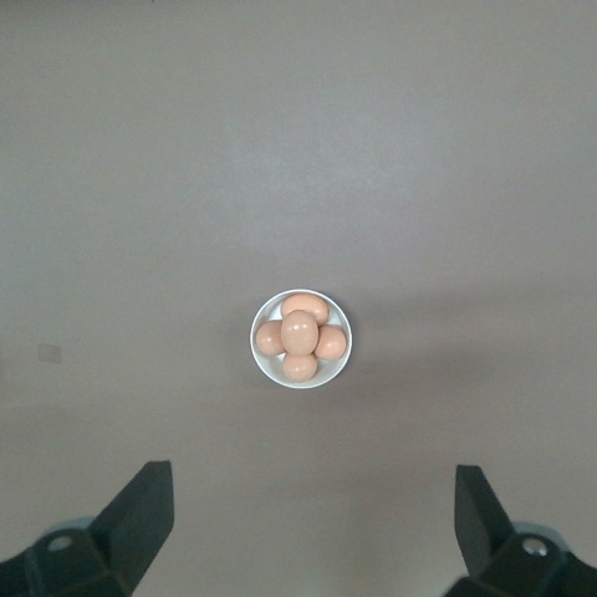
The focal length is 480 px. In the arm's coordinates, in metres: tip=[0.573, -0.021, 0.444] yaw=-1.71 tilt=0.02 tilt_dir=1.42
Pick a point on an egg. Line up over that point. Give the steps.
Egg: pixel (301, 301)
Where the gripper would land: (344, 306)
Offset right in the image ≈ -0.048 m
Offset up in the image ≈ 0.012 m
Image right, in the arm's axes = (cos(yaw), sin(yaw)) = (cos(-1.71), sin(-1.71)) = (-0.139, -0.990)
Image up, in the arm's axes = (-sin(yaw), cos(yaw)) = (0.990, -0.139)
Move = offset right · image right + offset up · image up = -0.048 · (-0.139, -0.990) + 0.012 · (0.990, -0.139) = (0.019, 0.046) m
New position = tip + move = (0.573, -0.021) + (0.019, 0.046) = (0.592, 0.025) m
Distance to move = √(0.019² + 0.046²) = 0.050 m
Already lined up (within 0.02 m)? 0.050 ≥ 0.02, so no
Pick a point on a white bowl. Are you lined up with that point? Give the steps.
White bowl: pixel (270, 366)
Where the gripper would land: (344, 306)
Offset right in the image ≈ -0.089 m
Offset up in the image ≈ -0.067 m
Image right, in the arm's axes = (cos(yaw), sin(yaw)) = (cos(-1.71), sin(-1.71)) = (-0.139, -0.990)
Image up, in the arm's axes = (-sin(yaw), cos(yaw)) = (0.990, -0.139)
Move = offset right · image right + offset up · image up = -0.089 · (-0.139, -0.990) + (-0.067) · (0.990, -0.139) = (-0.054, 0.097) m
New position = tip + move = (0.573, -0.021) + (-0.054, 0.097) = (0.519, 0.076) m
Distance to move = √((-0.054)² + 0.097²) = 0.111 m
Lined up (within 0.02 m)? 0.111 ≥ 0.02, so no
